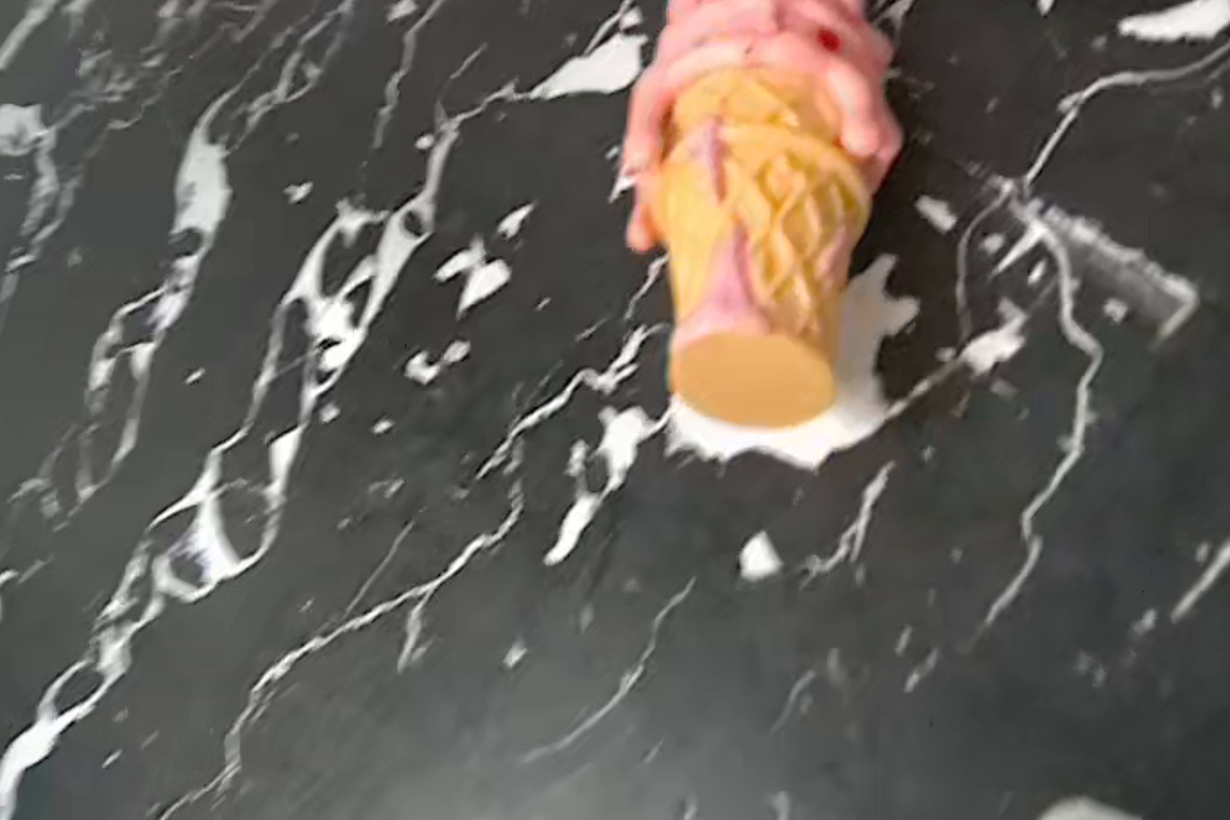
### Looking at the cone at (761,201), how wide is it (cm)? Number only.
2.6

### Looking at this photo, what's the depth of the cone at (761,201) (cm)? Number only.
15.9

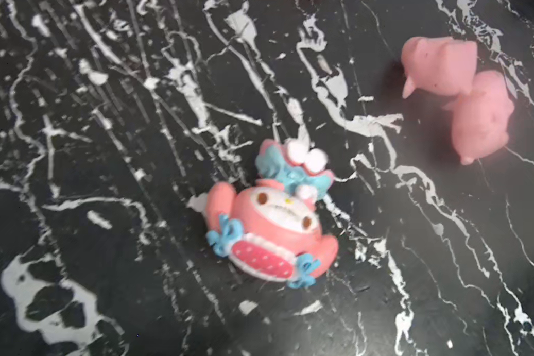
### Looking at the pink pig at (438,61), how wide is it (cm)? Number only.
3.9

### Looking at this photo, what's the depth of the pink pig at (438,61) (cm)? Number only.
18.8

